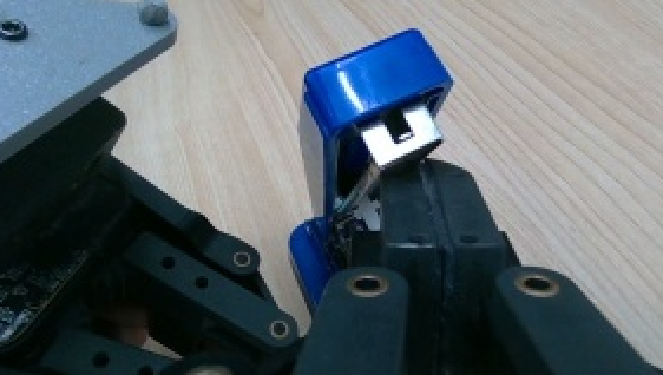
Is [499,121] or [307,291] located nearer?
[307,291]

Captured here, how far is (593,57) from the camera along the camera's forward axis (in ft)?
0.874

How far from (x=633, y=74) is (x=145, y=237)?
248mm

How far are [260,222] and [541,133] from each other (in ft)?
0.452

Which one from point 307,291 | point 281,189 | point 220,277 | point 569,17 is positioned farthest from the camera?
point 569,17

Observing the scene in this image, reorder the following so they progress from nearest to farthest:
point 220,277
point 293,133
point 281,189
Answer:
point 220,277
point 281,189
point 293,133

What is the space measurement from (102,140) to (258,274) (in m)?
0.058

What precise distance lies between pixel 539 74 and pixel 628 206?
97mm

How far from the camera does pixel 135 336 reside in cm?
14.2

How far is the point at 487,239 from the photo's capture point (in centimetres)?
9.9

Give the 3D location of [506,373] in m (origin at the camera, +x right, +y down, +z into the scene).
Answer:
(0.028, 0.030, 0.080)

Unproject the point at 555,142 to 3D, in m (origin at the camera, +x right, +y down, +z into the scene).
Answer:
(0.104, -0.021, 0.230)

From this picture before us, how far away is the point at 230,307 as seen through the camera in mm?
114

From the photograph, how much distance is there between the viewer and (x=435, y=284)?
0.099 m

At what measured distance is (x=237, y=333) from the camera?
115 millimetres

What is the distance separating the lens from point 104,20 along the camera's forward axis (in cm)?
8.0

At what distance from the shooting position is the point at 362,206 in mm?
148

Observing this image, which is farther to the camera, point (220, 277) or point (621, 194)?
point (621, 194)

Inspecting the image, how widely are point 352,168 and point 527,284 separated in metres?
0.064

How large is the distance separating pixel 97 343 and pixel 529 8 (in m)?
0.306

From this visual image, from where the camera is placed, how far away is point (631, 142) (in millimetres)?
220

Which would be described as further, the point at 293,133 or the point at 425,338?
the point at 293,133

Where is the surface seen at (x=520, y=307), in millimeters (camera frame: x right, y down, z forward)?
(30, 19, 81)
